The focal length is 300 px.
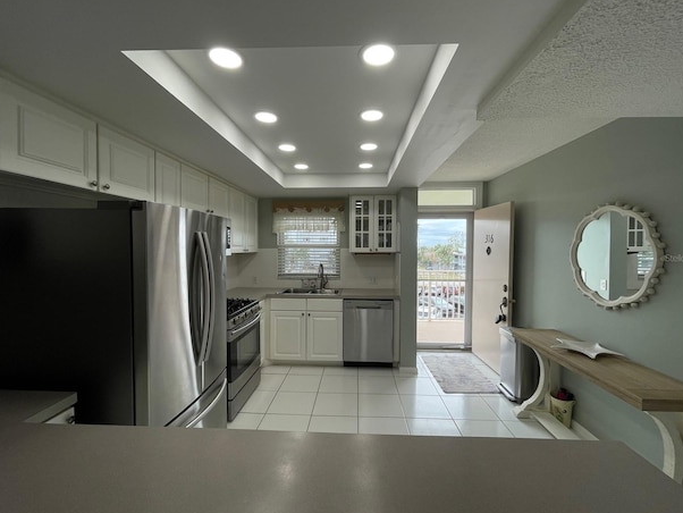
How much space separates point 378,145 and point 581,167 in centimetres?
165

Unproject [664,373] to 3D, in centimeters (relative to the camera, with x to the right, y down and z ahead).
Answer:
(188, 68, 171)

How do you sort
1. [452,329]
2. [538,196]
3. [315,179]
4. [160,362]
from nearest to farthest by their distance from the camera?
[160,362] < [538,196] < [315,179] < [452,329]

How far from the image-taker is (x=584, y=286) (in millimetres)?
2329

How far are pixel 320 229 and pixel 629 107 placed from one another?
3410 millimetres

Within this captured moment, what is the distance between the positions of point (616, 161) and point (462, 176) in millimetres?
1800

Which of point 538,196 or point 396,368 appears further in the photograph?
point 396,368

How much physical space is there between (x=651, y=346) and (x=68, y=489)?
2741 millimetres

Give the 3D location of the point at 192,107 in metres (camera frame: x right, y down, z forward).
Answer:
(-0.79, -0.80, 1.60)

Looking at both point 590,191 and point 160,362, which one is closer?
point 160,362

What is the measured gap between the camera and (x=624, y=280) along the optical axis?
1993 mm

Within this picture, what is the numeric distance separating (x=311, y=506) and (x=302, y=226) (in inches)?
155

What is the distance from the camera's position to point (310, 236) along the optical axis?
14.4ft

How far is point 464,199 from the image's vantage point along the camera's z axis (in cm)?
413

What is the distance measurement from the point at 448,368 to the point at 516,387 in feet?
3.13

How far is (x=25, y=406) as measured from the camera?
1.17 meters

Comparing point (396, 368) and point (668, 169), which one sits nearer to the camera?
point (668, 169)

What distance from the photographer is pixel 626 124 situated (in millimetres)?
1980

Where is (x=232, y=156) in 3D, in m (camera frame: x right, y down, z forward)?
(-0.87, -0.80, 2.39)

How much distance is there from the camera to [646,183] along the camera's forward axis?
1.86 metres

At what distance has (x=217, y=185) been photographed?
308cm

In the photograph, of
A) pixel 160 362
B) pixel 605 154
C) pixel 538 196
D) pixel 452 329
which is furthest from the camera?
pixel 452 329

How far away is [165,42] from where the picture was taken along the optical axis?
3.51ft
